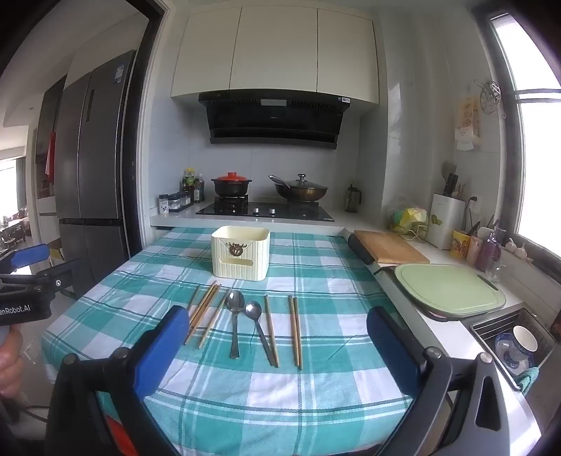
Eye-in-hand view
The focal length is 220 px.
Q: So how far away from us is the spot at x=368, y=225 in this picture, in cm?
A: 108.8 centimetres
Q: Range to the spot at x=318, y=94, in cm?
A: 99.3 centimetres
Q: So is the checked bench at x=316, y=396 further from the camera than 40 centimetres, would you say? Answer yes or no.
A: no
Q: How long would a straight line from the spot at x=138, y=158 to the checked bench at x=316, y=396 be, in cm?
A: 117.2 centimetres
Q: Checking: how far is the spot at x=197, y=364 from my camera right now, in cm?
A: 31.6 centimetres
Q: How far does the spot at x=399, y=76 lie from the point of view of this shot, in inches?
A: 31.7 inches
